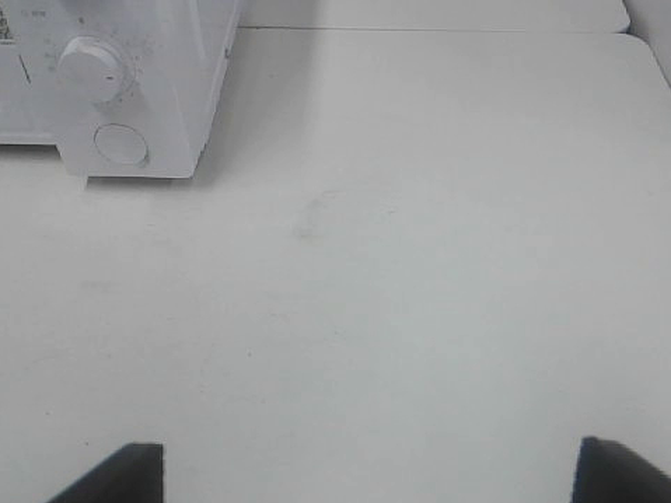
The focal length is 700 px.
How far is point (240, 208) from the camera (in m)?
0.52
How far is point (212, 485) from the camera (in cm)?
37.6
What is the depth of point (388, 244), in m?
0.49
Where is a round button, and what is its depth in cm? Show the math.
Position in the image: (121, 143)
Endpoints: (95, 140), (147, 148)
Size in pixels = √((147 - 95)² + (148 - 140)²) = 53 px
Real size ≈ 3.5 cm
Depth = focal length × real size / size in pixels = 700 × 3.5 / 53 = 46.2 cm
